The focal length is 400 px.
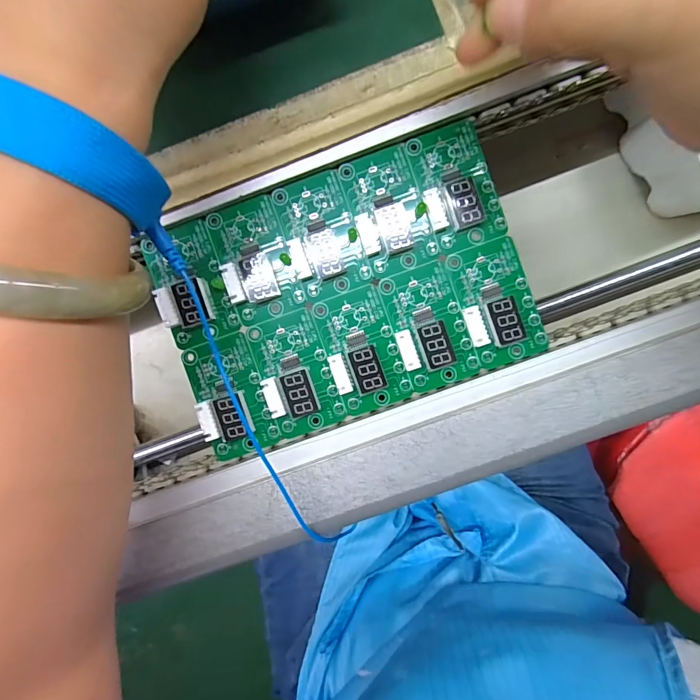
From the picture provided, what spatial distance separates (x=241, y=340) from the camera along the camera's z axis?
0.697 ft

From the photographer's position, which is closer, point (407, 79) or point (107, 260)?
point (107, 260)

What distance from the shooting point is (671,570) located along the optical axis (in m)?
0.51

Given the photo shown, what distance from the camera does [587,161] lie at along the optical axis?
12.08 inches

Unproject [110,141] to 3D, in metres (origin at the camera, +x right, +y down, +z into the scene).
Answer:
(-0.070, -0.061, 0.117)

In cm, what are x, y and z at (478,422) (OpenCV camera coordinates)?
(6.3, 3.5, 19.8)

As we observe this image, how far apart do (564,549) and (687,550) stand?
32.4 cm

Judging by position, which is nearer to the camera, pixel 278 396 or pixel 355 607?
pixel 278 396

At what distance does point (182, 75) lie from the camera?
0.18 m

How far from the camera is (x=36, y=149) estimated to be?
10.7 cm

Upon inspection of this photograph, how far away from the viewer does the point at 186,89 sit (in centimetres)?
18.8

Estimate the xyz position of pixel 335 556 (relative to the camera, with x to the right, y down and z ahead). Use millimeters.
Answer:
(-13, 182, 357)

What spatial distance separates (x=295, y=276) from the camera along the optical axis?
0.684ft

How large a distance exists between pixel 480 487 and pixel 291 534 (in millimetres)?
200

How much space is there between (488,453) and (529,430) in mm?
23

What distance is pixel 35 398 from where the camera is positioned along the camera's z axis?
12.5 cm

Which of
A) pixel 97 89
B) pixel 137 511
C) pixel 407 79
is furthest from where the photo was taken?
pixel 137 511

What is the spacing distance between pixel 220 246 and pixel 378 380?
10.8cm

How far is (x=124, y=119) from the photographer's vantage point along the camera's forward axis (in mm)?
120

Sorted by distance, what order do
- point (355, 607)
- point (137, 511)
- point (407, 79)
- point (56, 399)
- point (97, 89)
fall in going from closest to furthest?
point (97, 89), point (56, 399), point (407, 79), point (137, 511), point (355, 607)

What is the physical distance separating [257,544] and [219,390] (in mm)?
81

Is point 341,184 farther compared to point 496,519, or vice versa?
point 496,519

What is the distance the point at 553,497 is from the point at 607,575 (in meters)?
0.07
